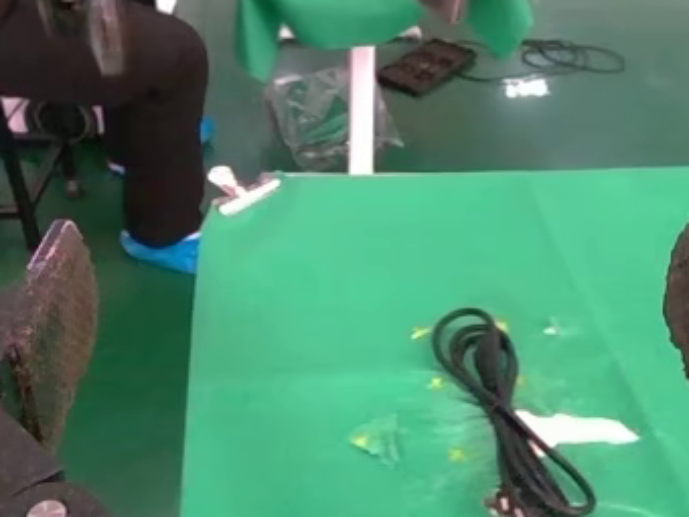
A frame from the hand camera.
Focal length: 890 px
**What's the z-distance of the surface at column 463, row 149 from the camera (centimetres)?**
263.7

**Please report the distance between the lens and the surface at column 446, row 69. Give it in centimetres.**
300.8

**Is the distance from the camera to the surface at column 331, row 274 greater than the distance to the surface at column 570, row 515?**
Yep.

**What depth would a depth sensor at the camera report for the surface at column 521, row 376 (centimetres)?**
71.9

